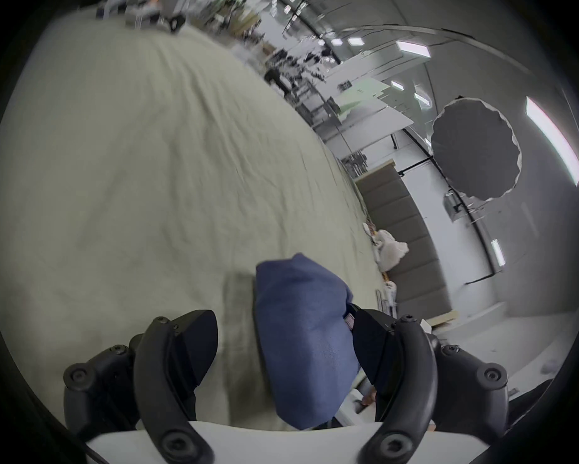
| distance from camera to point column 156, row 207 | 11 centimeters |
| depth of point column 198, row 315 | 8 centimeters |
| point column 336, row 178 distance from point column 198, row 315 | 78 centimeters |
